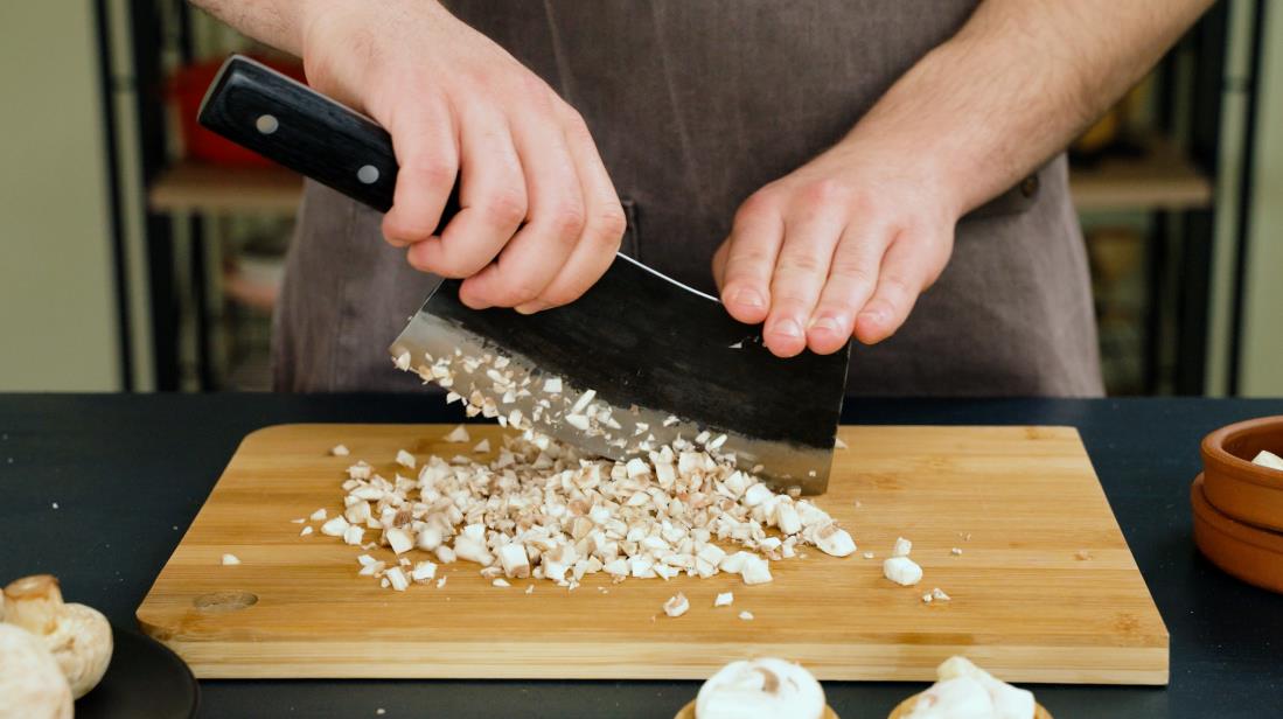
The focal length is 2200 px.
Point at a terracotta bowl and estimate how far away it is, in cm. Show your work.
Position in the image: (691, 711)
Opposite edges: (678, 711), (837, 713)
Apparent span = √((837 - 678)² + (713 - 711)²) = 159 px
Real span ≈ 5.6 cm
Depth = focal length · real span / apparent span = 2200 · 5.6 / 159 = 77.5 cm
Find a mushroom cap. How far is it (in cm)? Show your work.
Position in the image: (81, 646)
Opposite edges: (78, 604), (83, 695)
Apparent span = √((83 - 78)² + (695 - 604)²) = 91 px
Real span ≈ 3.2 cm
Depth = focal length · real span / apparent span = 2200 · 3.2 / 91 = 77.4 cm
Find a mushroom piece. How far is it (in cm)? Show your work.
Position in the image: (761, 692)
Opposite edges: (699, 693), (823, 690)
Apparent span = √((823 - 699)² + (693 - 690)²) = 124 px
Real span ≈ 4.3 cm
Depth = focal length · real span / apparent span = 2200 · 4.3 / 124 = 76.3 cm
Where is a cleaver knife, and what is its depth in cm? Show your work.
Position in the image: (570, 349)
Opposite edges: (200, 107), (827, 477)
Apparent span = √((827 - 200)² + (477 - 107)²) = 728 px
Real span ≈ 34.0 cm
Depth = focal length · real span / apparent span = 2200 · 34.0 / 728 = 102.7 cm
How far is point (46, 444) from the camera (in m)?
1.128
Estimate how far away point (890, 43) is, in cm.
120.8
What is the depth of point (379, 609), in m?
0.901
